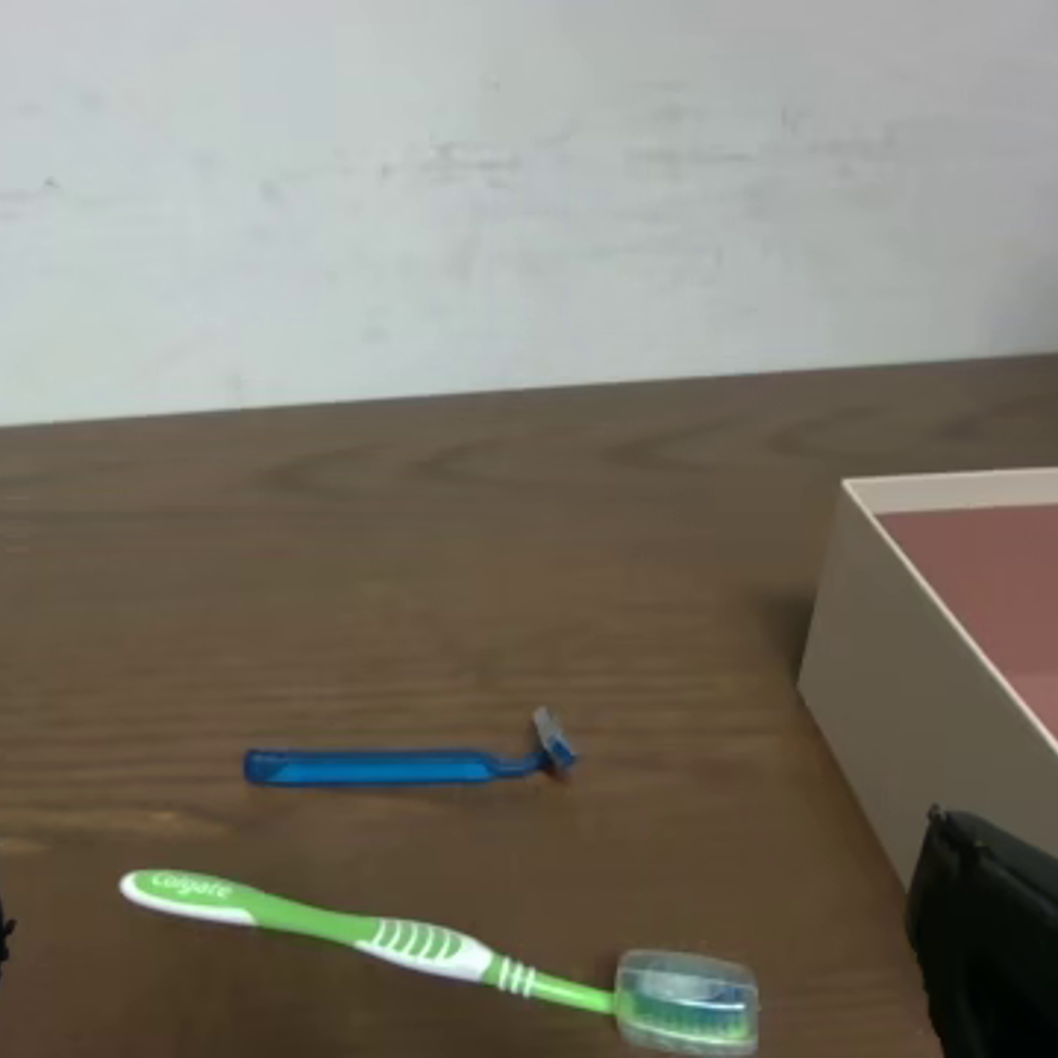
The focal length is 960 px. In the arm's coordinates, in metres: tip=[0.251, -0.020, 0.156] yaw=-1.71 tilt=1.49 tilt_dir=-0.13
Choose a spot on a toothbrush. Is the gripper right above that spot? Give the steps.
Toothbrush: pixel (680, 1000)
Going straight down, the gripper lands: below the picture
Error right in the picture ≈ 0.063 m
Error up in the picture ≈ 0.087 m
Picture right, in the arm's axes = (cos(yaw), sin(yaw)) = (cos(-1.71), sin(-1.71)) = (-0.139, -0.990)
Picture up, in the arm's axes = (-sin(yaw), cos(yaw)) = (0.990, -0.139)
Move = error right × picture right + error up × picture up = 0.063 × (-0.139, -0.990) + 0.087 × (0.990, -0.139) = (0.077, -0.074) m
Target = tip + move = (0.251, -0.020) + (0.077, -0.074) = (0.328, -0.094) m
Distance to move = √(0.077² + (-0.074)²) = 0.107 m
Lined up (within 0.02 m)? 0.107 ≥ 0.02, so no
